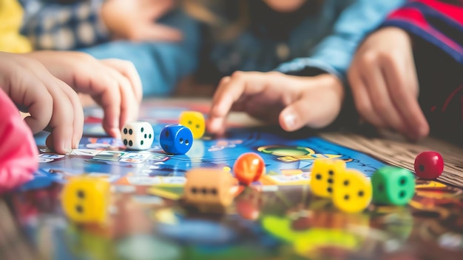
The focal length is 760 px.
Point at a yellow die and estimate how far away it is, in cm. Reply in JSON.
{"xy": [86, 199], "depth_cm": 31.4}
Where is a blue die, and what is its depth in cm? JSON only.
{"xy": [176, 139], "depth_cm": 42.4}
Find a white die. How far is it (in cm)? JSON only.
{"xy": [137, 135], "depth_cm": 43.2}
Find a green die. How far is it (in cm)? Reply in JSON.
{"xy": [393, 186], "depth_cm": 34.2}
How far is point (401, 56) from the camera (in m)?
0.502
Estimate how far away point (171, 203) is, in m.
0.338
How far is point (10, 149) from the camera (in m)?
0.352
